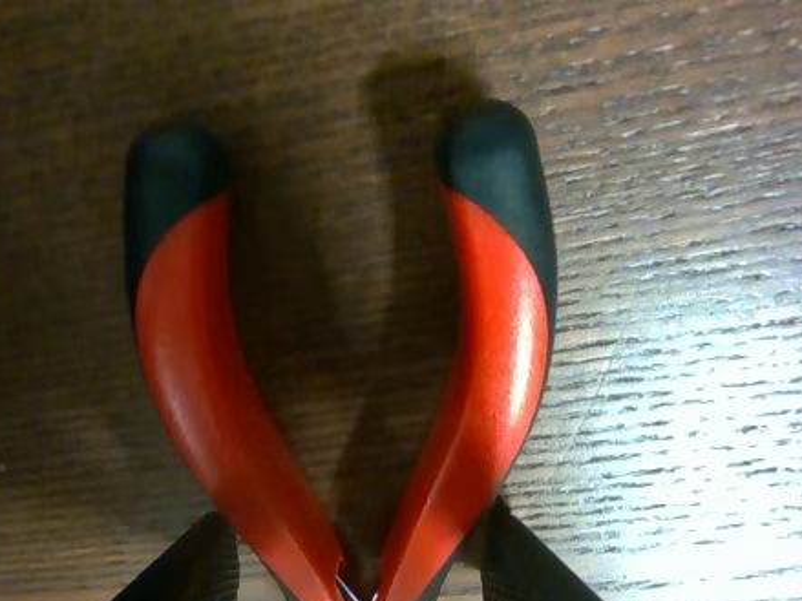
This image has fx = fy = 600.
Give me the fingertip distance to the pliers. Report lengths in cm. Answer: 6.0
